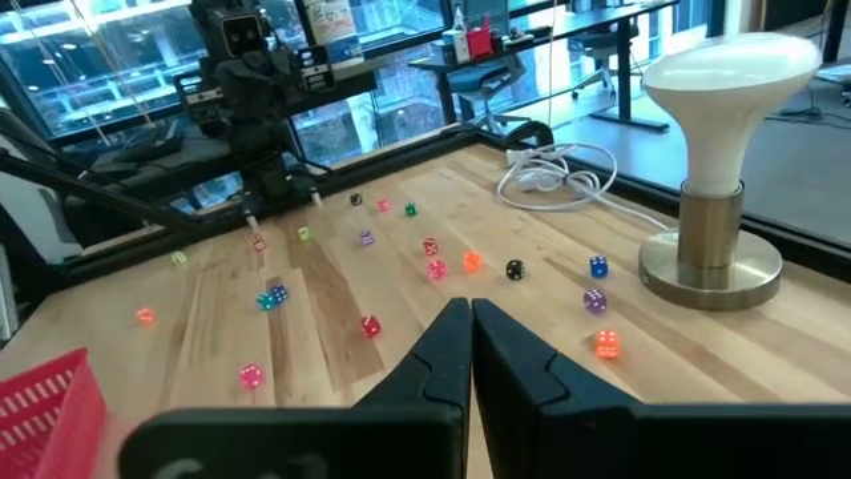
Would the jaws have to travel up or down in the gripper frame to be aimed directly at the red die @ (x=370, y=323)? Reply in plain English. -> For pointing at the red die @ (x=370, y=323), the required vertical shift in the gripper's frame is down.
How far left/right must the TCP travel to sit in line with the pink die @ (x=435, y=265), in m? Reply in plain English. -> Lining my fingers up with the pink die @ (x=435, y=265) takes a sideways move of 0.011m to the left.
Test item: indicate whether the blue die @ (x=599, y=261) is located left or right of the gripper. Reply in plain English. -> With respect to the fingers, the blue die @ (x=599, y=261) is located on the right.
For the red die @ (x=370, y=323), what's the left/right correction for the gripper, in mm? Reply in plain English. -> The horizontal offset in the image from the tool tip to the red die @ (x=370, y=323) is 69mm to the left.
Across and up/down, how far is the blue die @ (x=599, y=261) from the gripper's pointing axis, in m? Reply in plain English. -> Aligning the claw with the blue die @ (x=599, y=261) in the gripper's own frame takes 0.136m to the right and 0.098m down.
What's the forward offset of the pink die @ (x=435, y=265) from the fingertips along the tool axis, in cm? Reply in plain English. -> Measured along the approach axis, the fingertips are short of the pink die @ (x=435, y=265) by 31.3cm.
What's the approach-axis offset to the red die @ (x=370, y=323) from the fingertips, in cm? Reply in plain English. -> Projected onto the approach axis, the distance from the fingertips to the red die @ (x=370, y=323) comes to 24.0cm.
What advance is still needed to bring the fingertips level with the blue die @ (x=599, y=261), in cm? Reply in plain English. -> For the fingertips to be even with the blue die @ (x=599, y=261), the arm must advance 25.8cm.
